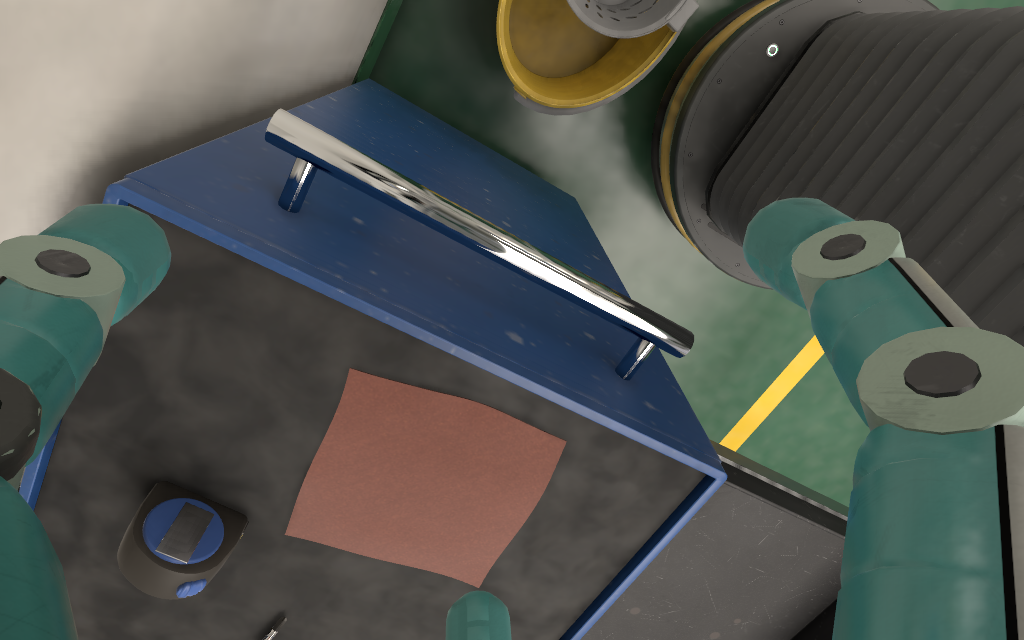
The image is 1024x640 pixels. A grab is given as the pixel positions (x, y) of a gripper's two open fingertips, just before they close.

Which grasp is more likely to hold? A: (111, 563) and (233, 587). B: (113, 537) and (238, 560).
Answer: B

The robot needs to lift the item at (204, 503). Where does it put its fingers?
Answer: [[115, 521], [233, 569]]

